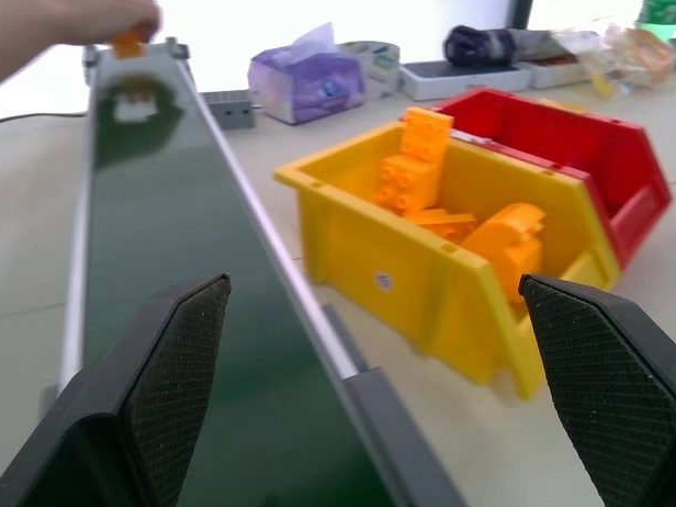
> Give a pixel on any block, and its distance along the optical axis in centimetres. If it isn't there, say None.
(125, 43), 42.5 cm
> Now find how far pixel (469, 162) is from pixel (286, 126).
29.7 cm
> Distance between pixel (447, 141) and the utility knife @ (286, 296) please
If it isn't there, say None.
None
